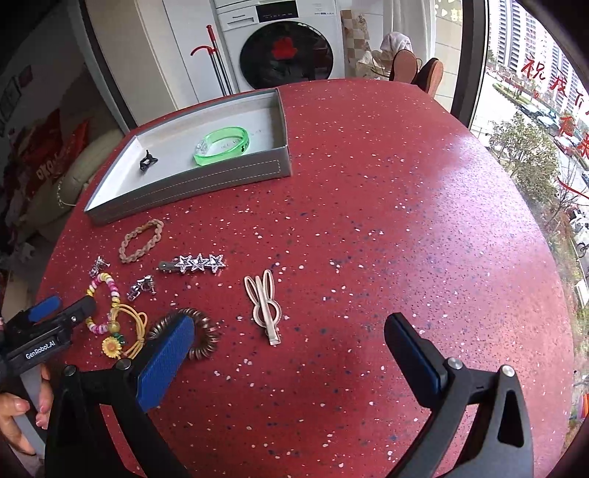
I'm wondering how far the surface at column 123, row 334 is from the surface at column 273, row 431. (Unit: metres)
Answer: 0.154 m
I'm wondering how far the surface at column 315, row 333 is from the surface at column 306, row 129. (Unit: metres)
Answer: 0.257 m
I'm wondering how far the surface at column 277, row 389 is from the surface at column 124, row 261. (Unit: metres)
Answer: 0.198 m
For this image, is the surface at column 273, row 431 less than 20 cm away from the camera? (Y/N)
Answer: Y
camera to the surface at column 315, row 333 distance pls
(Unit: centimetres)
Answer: 14.2 cm
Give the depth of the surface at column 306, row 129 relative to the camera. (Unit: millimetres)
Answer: 276 mm
